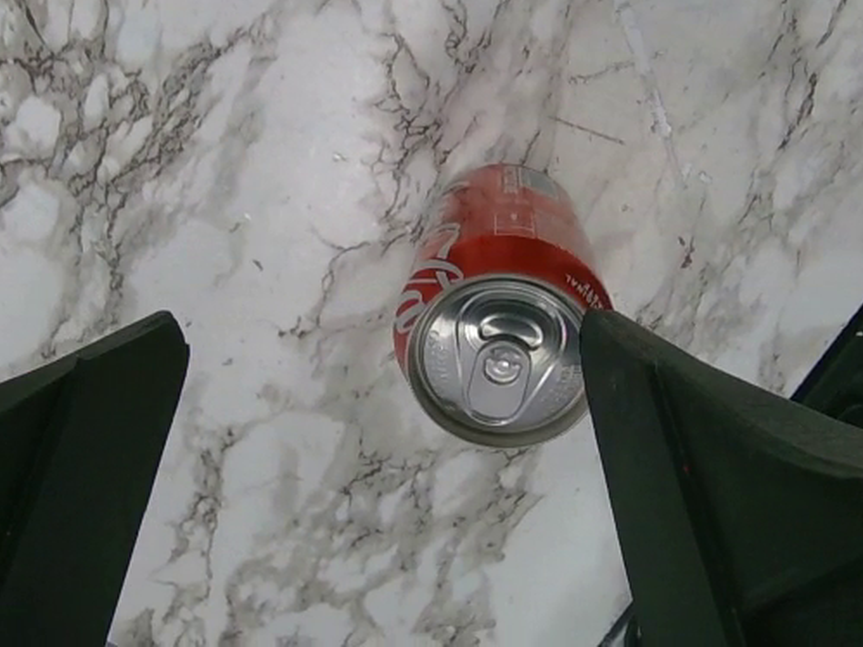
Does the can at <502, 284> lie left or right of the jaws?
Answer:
right
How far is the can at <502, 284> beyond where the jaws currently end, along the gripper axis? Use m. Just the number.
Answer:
0.026
